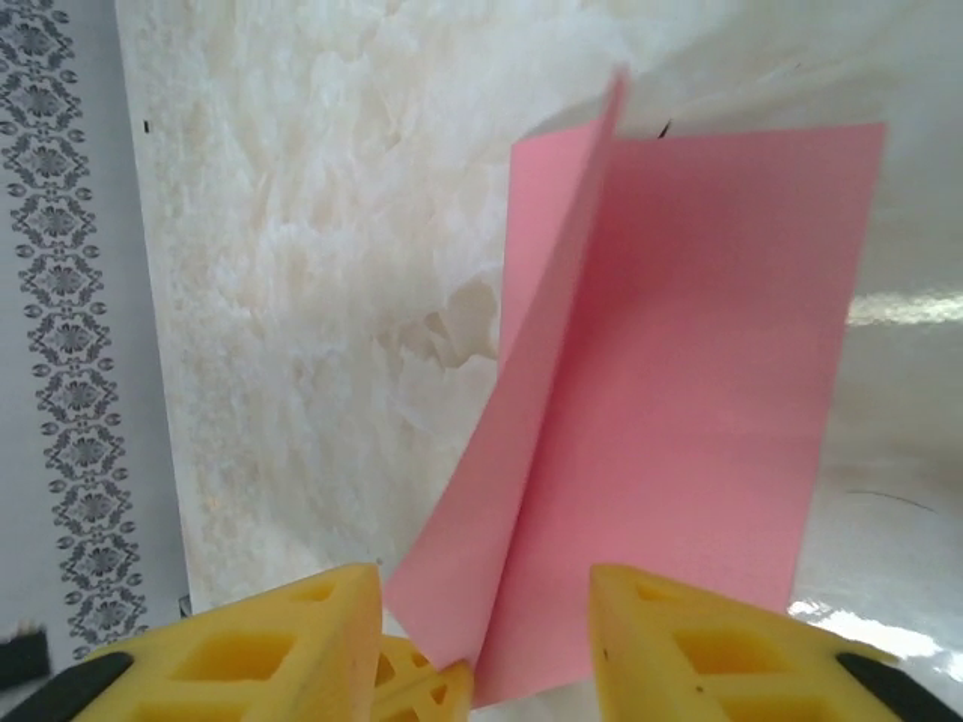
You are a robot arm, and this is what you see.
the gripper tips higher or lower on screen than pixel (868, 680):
higher
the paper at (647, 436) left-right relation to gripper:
right
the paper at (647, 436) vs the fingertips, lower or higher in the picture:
higher
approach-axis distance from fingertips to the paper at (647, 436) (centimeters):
5.4
